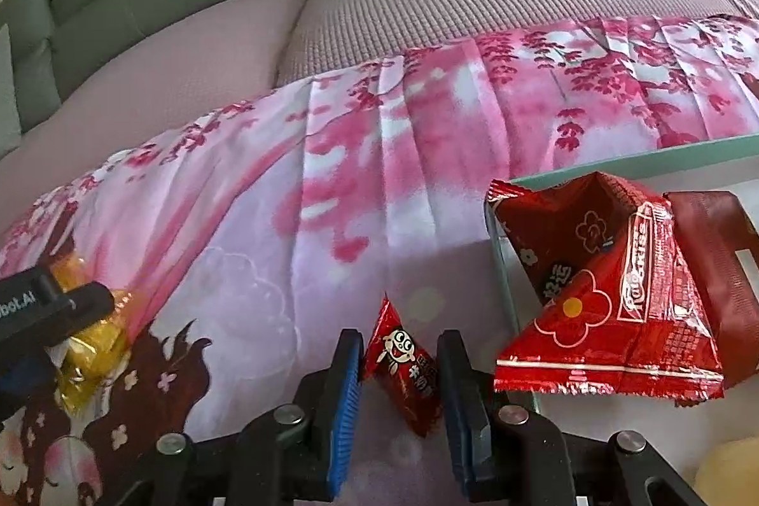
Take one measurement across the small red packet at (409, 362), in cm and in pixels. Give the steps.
Actual size: about 1.8 cm
Edges: (382, 383), (427, 350)
Size in the image = sqrt((427 - 382)^2 + (383 - 350)^2) = 56 px
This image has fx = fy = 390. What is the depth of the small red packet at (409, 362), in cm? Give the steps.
Distance = focal length * actual size / size in the image = 390 * 1.8 / 56 = 12.5 cm
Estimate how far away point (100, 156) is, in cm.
36.0
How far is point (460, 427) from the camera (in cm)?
7.5
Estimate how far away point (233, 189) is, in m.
0.219
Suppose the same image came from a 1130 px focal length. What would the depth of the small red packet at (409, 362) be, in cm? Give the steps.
Distance = focal length * actual size / size in the image = 1130 * 1.8 / 56 = 36.3 cm
